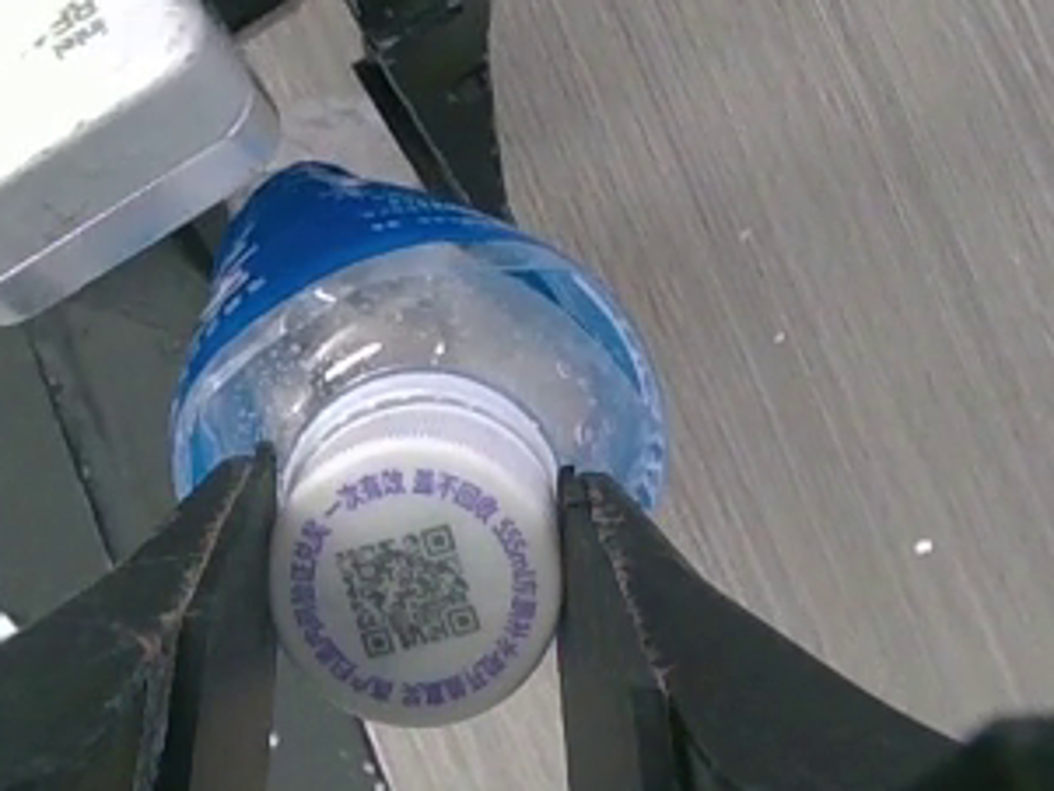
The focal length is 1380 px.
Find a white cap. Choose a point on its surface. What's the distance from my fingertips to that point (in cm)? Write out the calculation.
Where the fingertips would meet: at (423, 493), depth ≈ 14.9 cm
White cap: at (418, 540), depth ≈ 12.6 cm
Ahead = object depth - fingertip depth = 12.6 - 14.9 = -2.3 cm
Right of the fingertips ≈ 0.0 cm
Down from the fingertips ≈ 0.2 cm
Distance = √(ahead² + right² + down²) = √((-2.3)² + 0.0² + 0.2²) = 2.3 cm
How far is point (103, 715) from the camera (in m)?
0.078
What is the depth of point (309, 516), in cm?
12.6
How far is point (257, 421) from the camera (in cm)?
15.6
